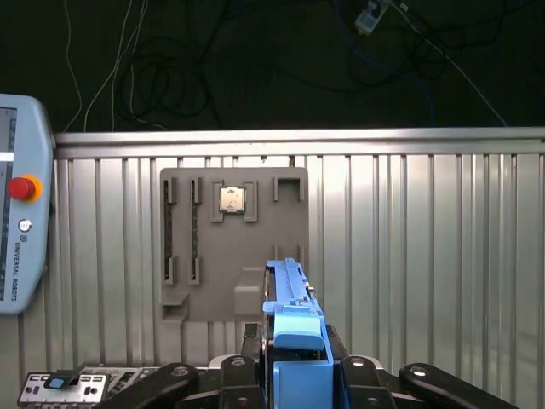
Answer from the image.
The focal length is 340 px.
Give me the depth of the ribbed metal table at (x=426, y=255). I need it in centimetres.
~48.5 centimetres
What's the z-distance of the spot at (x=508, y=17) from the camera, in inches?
~51.4 inches
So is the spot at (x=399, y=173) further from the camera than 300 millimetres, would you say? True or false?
true
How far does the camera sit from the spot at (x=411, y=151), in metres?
~0.480 metres
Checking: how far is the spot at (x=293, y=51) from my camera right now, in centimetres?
~131.4 centimetres
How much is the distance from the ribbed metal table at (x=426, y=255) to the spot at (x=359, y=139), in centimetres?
~19.3 centimetres
